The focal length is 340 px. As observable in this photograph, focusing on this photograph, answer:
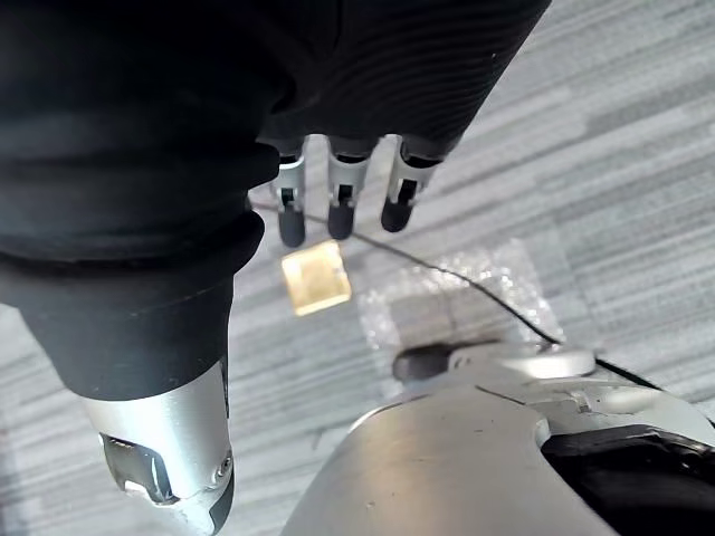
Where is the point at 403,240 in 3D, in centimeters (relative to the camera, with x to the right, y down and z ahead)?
(9.7, -6.8, 58.3)

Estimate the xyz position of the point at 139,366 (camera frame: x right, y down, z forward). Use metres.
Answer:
(-0.040, 0.017, 0.065)

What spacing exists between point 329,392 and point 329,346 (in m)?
0.074

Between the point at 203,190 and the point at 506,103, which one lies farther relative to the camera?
the point at 506,103

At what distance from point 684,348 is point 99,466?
3.337 feet

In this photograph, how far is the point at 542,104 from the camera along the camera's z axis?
0.558 metres

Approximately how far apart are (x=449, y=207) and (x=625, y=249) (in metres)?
0.278

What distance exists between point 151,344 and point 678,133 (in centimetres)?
76.7

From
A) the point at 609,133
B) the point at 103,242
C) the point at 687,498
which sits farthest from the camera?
the point at 609,133

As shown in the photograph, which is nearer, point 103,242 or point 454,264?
point 103,242

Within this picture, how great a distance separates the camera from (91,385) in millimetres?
66

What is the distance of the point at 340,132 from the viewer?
7.1cm

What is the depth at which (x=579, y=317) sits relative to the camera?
530 millimetres

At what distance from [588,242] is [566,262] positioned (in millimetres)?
46

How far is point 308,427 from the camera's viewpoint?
554 mm

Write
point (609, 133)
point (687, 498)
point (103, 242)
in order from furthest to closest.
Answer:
1. point (609, 133)
2. point (687, 498)
3. point (103, 242)

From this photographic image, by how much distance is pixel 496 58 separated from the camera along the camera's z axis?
5.8 cm

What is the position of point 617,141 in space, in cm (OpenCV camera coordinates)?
(43.3, -22.3, 53.8)

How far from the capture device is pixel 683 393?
0.499 metres

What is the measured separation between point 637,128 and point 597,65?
12.5cm

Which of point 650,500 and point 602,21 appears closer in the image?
point 650,500

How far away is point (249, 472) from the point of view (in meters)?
0.567

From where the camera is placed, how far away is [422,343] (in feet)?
1.760
